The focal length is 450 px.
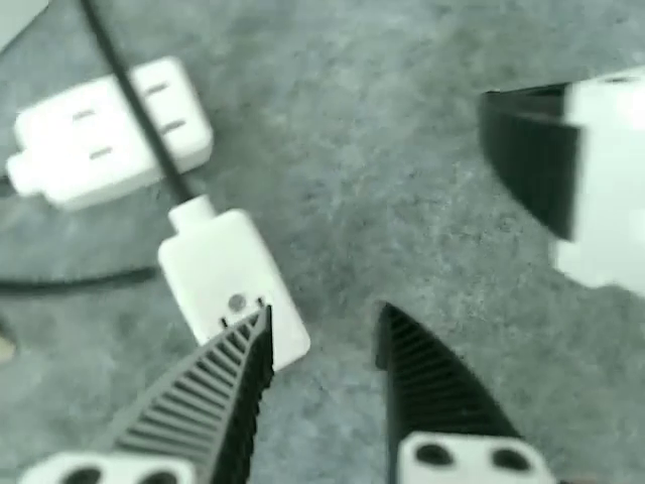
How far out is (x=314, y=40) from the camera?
0.177 meters

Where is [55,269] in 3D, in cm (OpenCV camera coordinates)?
(-8.5, 0.9, 14.6)

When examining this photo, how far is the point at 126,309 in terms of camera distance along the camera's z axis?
15.0 cm

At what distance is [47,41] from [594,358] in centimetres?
24.0

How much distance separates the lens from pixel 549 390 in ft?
0.604

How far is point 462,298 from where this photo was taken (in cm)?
18.0

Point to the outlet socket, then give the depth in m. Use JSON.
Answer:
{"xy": [110, 136], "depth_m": 0.136}

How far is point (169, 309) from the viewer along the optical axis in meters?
0.153

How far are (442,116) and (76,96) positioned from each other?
0.439ft

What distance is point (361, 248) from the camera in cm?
17.2

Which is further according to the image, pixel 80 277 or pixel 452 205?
pixel 452 205

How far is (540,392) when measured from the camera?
183 mm

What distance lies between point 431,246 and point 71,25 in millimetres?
152

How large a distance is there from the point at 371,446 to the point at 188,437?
10.2cm

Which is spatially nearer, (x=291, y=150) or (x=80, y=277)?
(x=80, y=277)

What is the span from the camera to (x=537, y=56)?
203 millimetres

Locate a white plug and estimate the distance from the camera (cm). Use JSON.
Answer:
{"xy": [233, 286], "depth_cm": 13.5}

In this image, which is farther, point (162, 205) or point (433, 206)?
point (433, 206)

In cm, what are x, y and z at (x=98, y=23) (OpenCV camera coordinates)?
(-7.6, -7.5, 15.6)
